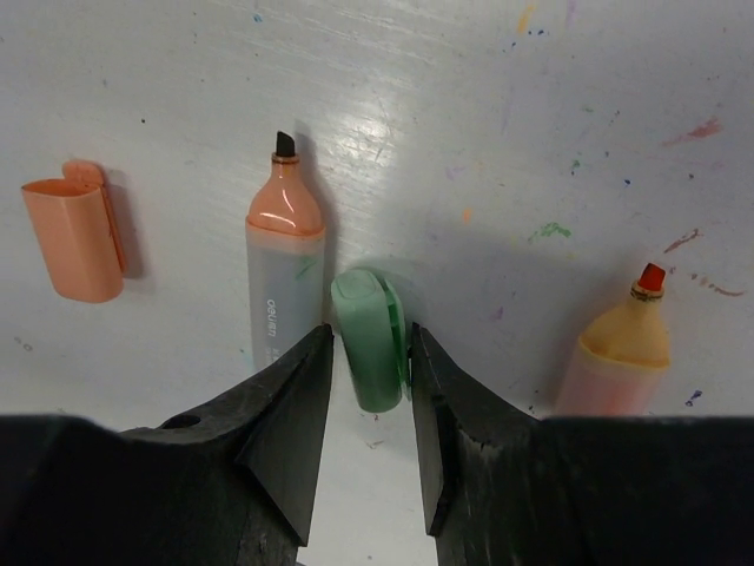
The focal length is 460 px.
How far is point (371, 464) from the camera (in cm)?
18.7
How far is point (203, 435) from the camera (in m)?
0.065
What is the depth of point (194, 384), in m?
0.190
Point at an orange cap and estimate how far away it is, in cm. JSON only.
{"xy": [68, 209], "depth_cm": 14.0}
